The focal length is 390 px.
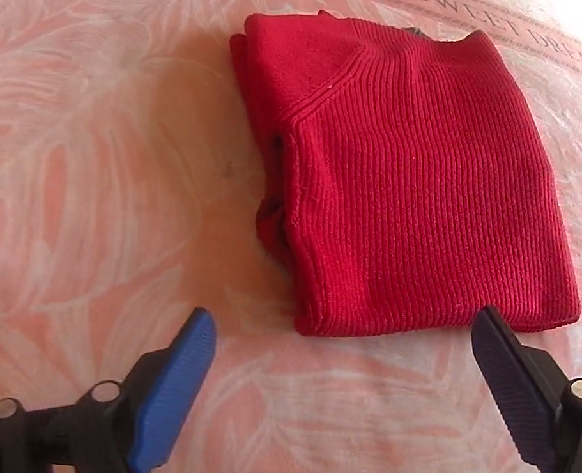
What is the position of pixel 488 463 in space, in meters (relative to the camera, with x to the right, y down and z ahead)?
(0.119, 0.149, 0.196)

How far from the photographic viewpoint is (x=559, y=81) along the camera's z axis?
0.424 meters

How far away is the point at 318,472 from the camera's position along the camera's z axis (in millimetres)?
184

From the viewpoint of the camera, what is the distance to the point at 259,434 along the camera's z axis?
189 millimetres

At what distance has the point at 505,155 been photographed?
0.728 ft

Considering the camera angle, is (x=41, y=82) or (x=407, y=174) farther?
(x=41, y=82)

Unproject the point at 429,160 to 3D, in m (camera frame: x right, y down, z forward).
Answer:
(0.082, -0.045, 0.218)

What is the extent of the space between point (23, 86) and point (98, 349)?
22.8 centimetres

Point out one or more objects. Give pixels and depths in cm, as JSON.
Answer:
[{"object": "folded red knit sweater", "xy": [408, 179], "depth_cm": 21.4}, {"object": "pink leaf-print blanket", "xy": [25, 167], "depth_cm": 22.9}]

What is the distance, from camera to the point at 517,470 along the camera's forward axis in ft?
0.638

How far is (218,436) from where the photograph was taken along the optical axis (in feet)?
0.605

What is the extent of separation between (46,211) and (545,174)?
32.9cm

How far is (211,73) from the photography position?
292 millimetres

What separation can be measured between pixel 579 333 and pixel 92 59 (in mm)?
471

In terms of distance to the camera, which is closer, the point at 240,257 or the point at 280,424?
the point at 280,424

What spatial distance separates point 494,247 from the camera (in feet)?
0.674

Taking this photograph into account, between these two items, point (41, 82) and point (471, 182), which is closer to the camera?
point (471, 182)

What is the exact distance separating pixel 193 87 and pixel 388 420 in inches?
10.51
